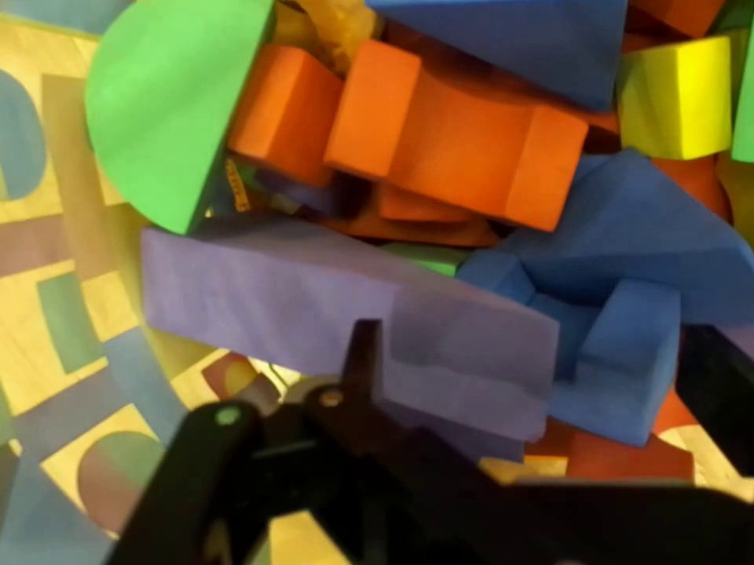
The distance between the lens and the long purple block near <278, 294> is 0.180 meters.
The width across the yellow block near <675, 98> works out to 0.039 meters.
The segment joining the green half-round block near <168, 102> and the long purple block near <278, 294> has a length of 0.064 meters.
